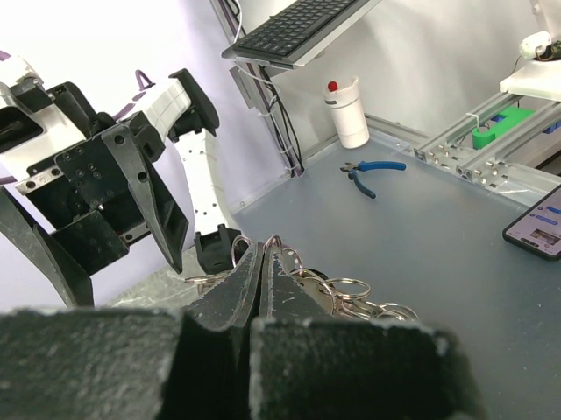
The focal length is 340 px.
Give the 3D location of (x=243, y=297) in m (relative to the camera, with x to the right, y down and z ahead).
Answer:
(-0.009, 0.022, 0.088)

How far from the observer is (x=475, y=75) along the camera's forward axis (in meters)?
1.211

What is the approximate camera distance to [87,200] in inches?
10.87

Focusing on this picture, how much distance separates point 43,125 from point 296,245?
1.713 feet

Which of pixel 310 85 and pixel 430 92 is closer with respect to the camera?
pixel 310 85

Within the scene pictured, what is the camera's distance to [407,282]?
54.6cm

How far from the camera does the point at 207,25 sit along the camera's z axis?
72.8 centimetres

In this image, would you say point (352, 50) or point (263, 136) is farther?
point (352, 50)

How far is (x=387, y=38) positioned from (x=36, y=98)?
100.4cm

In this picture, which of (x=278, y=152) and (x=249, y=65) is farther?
(x=278, y=152)

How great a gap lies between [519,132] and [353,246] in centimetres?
41.1

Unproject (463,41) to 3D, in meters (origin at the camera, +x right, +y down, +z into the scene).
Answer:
(0.609, -0.566, 1.123)

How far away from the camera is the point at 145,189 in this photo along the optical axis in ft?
0.861

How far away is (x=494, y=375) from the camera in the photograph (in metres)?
0.405

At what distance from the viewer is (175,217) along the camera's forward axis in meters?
0.307

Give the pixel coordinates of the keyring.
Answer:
[337, 293]

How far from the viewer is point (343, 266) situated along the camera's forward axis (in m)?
0.622

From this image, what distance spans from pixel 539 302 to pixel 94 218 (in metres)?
0.535
